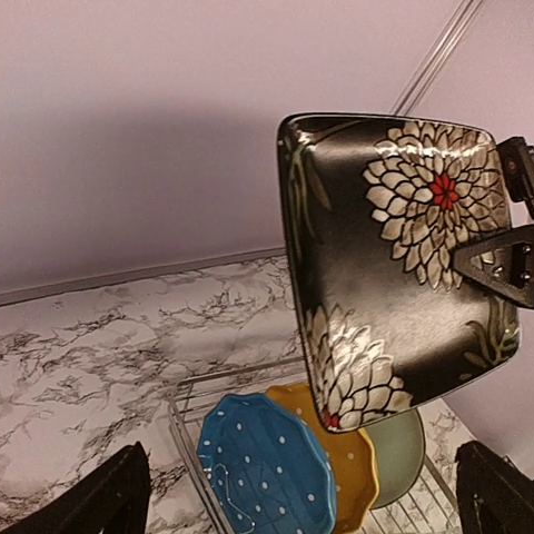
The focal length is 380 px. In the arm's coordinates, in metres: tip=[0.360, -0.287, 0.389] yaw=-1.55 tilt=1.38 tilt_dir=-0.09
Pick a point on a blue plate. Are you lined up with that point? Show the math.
Blue plate: at (265, 464)
Spot straight below the gripper: below the image
Offset right in the image: about 0.092 m
Offset up in the image: about 0.122 m
Image right, in the arm's axes = (cos(yaw), sin(yaw)) = (cos(-1.55), sin(-1.55)) = (0.021, -1.000)
Image up, in the arm's axes = (-sin(yaw), cos(yaw)) = (1.000, 0.021)
Move = offset right * image right + offset up * image up = 0.092 * (0.021, -1.000) + 0.122 * (1.000, 0.021) = (0.124, -0.089) m
Goal = tip + move = (0.360, -0.287) + (0.124, -0.089) = (0.484, -0.376) m
Distance to move = sqrt(0.124^2 + (-0.089)^2) = 0.153 m
Lined up (within 0.02 m)? 0.153 >= 0.02, so no
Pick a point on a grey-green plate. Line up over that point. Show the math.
Grey-green plate: at (398, 434)
Spot straight below the gripper: below the image
Offset right in the image: about 0.238 m
Offset up in the image: about 0.168 m
Image right, in the arm's axes = (cos(yaw), sin(yaw)) = (cos(-1.55), sin(-1.55)) = (0.021, -1.000)
Image up, in the arm's axes = (-sin(yaw), cos(yaw)) = (1.000, 0.021)
Move = offset right * image right + offset up * image up = 0.238 * (0.021, -1.000) + 0.168 * (1.000, 0.021) = (0.173, -0.234) m
Goal = tip + move = (0.360, -0.287) + (0.173, -0.234) = (0.533, -0.521) m
Distance to move = sqrt(0.173^2 + (-0.234)^2) = 0.291 m
Lined up already (within 0.02 m)? 0.291 >= 0.02, so no
